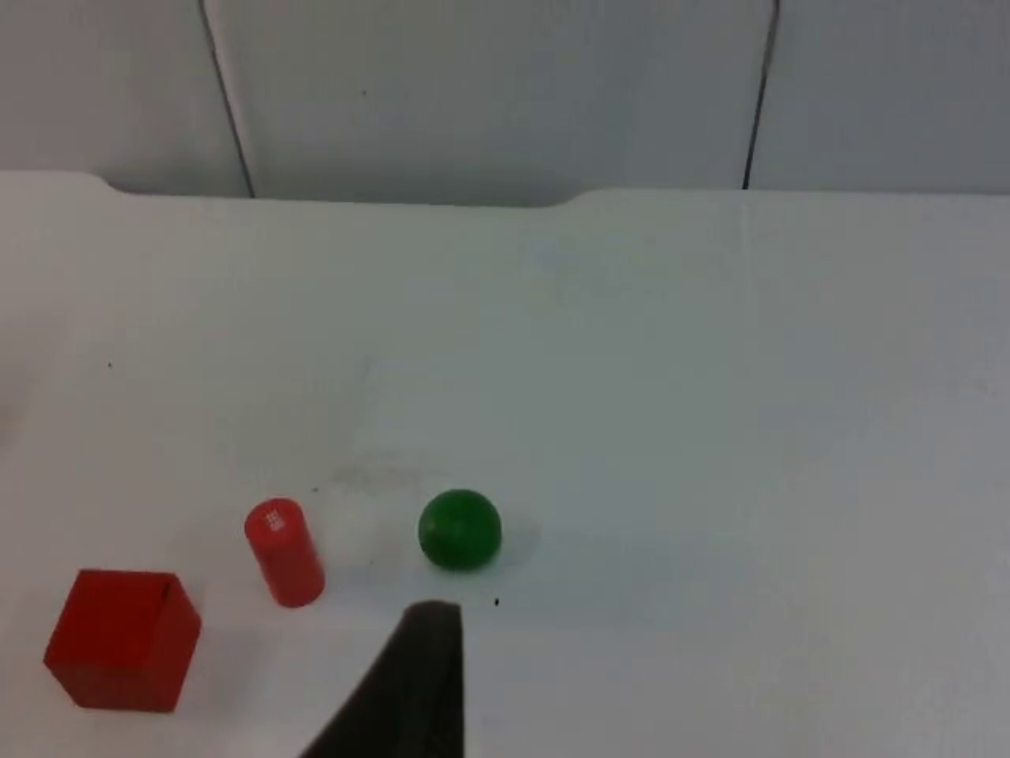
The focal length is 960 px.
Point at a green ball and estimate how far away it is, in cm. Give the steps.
Pixel: (461, 521)
Edges: (418, 529), (501, 529)
Size in the image = 501 − 418 = 83 px
Real size ≈ 4.3 cm
Depth = focal length × real size / size in the image = 960 × 4.3 / 83 = 49.7 cm
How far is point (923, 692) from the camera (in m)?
0.462
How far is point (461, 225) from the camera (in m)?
0.722
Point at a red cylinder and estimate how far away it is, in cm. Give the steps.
Pixel: (278, 536)
Edges: (258, 563), (311, 542)
Size in the image = √((311 − 258)² + (563 − 542)²) = 57 px
Real size ≈ 2.7 cm
Depth = focal length × real size / size in the image = 960 × 2.7 / 57 = 45.5 cm
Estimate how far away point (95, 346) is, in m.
0.645
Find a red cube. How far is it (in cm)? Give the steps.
Pixel: (128, 627)
Edges: (52, 635), (194, 644)
Size in the image = √((194 − 52)² + (644 − 635)²) = 142 px
Real size ≈ 6.8 cm
Depth = focal length × real size / size in the image = 960 × 6.8 / 142 = 46.0 cm
